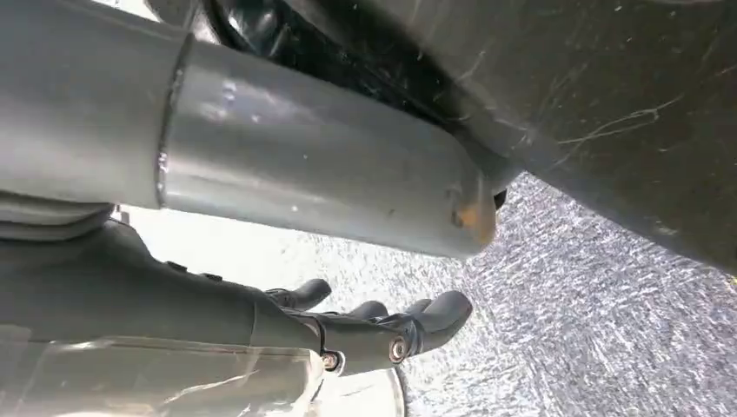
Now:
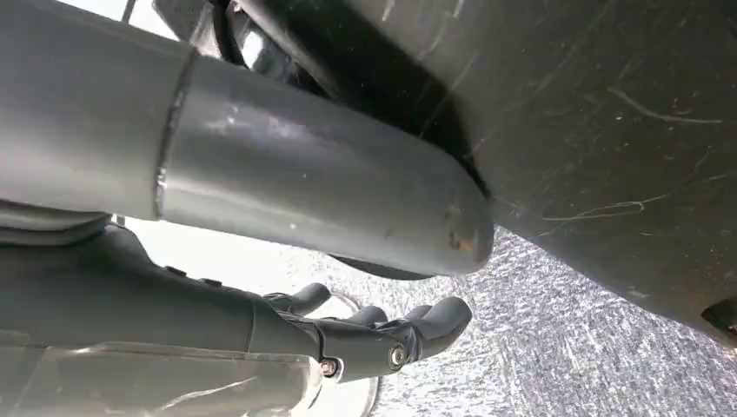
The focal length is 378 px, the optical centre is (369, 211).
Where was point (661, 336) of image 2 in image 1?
[693, 325]
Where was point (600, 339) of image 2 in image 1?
[630, 336]
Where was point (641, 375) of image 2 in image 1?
[680, 370]
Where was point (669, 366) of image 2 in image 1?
[708, 355]
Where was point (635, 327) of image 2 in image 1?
[664, 318]
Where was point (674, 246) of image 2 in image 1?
[696, 163]
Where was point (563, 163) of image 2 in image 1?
[568, 71]
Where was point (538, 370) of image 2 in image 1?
[570, 378]
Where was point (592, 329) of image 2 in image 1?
[619, 327]
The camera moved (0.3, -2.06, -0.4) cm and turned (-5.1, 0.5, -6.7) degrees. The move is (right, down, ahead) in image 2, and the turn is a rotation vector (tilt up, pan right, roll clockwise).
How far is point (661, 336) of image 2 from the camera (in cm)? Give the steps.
Same point in image 1: (693, 325)
Lens distortion: small
Corrected for the turn = (693, 325) rotated by (5.1, -0.5, 6.7) degrees = (666, 324)
Parallax in y = 324 - 336 = -12 px
Pixels from centre = 324 - 211 = 113 px
Depth = (focal length * move down - pixels from centre * move ahead) / parallax = (378 * (-2.06) - 113 * (-0.4)) / (-12) = (-778.68 - (-45.2)) / (-12) = -733.48 / (-12) = 61.1 cm
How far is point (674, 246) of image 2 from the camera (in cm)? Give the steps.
Same point in image 1: (696, 163)
Lens distortion: small
Corrected for the turn = (696, 163) rotated by (5.1, -0.5, 6.7) degrees = (699, 168)
Parallax in y = 168 - 246 = -78 px
Pixels from centre = 168 - 211 = -43 px
Depth = (focal length * move down - pixels from centre * move ahead) / parallax = (378 * (-2.06) - (-43) * (-0.4)) / (-78) = (-778.68 - 17.2) / (-78) = -795.88 / (-78) = 10.2 cm
